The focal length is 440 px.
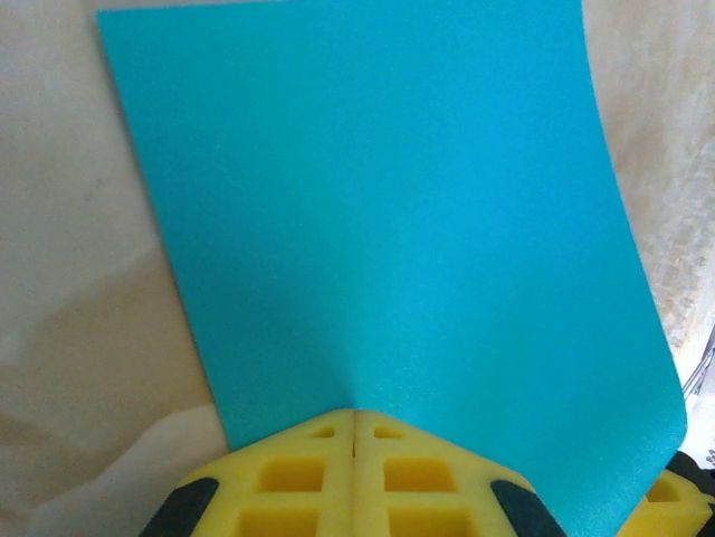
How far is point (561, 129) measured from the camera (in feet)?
0.369

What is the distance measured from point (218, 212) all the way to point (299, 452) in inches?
1.61

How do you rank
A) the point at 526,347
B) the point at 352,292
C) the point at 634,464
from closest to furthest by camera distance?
1. the point at 352,292
2. the point at 526,347
3. the point at 634,464

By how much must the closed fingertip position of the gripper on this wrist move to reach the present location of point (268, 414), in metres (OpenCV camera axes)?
(-0.015, -0.009, -0.016)

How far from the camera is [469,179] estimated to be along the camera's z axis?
0.310ft

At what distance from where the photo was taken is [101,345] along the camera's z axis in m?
0.055

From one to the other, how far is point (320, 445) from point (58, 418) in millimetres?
39

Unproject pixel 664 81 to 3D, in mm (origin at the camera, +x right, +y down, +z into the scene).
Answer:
(114, -70, 158)

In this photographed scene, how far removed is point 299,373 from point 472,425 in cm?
6.3

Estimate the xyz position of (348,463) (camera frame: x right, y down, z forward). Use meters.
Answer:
(0.000, 0.030, 0.069)

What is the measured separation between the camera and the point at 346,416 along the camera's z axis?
3.38 inches

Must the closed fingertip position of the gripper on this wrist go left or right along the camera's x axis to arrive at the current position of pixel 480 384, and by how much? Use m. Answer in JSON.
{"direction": "right", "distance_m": 0.035}

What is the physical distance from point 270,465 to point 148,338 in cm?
2.9

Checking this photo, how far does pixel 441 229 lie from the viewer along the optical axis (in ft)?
0.306

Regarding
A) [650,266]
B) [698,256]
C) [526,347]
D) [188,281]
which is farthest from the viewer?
[698,256]

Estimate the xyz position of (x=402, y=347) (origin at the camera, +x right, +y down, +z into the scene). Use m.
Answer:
(0.011, 0.016, 0.096)

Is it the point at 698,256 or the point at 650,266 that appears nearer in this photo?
the point at 650,266

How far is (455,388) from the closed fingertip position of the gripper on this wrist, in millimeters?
32

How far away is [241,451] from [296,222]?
39 millimetres

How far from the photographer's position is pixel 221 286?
0.064 m

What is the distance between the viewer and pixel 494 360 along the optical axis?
0.120 m

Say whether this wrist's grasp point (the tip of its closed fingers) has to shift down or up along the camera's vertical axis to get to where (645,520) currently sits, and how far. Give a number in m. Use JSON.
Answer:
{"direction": "down", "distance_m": 0.047}

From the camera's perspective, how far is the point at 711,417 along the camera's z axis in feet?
1.937

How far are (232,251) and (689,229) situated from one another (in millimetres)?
298

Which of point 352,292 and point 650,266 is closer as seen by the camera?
point 352,292

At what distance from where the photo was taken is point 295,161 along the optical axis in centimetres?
6.6

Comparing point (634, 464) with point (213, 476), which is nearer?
point (213, 476)
